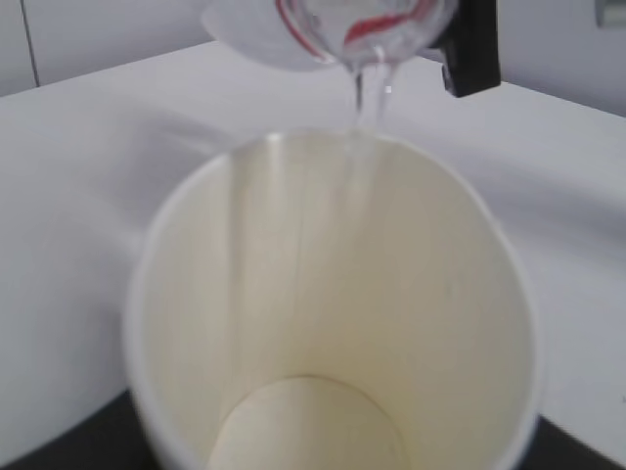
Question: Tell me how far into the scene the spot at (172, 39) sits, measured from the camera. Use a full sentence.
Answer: Seen from the camera, the spot at (172, 39) lies at a depth of 20.2 inches.

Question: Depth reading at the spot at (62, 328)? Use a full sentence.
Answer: Looking through the camera, the spot at (62, 328) is about 7.8 inches away.

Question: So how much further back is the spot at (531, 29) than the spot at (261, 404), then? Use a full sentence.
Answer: Along the optical axis, the spot at (531, 29) is offset behind the spot at (261, 404) by 15.3 inches.

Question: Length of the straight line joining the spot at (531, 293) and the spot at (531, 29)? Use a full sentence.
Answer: The distance of the spot at (531, 293) from the spot at (531, 29) is about 16.1 inches.

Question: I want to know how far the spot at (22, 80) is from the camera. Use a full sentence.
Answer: The spot at (22, 80) lies at roughly 14.9 inches from the camera.

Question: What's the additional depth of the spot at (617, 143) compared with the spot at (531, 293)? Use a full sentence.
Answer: The spot at (617, 143) is farther from the camera than the spot at (531, 293) by 8.1 inches.

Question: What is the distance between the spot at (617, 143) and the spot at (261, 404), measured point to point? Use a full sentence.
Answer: The estimated distance from the spot at (261, 404) to the spot at (617, 143) is 17.7 inches.

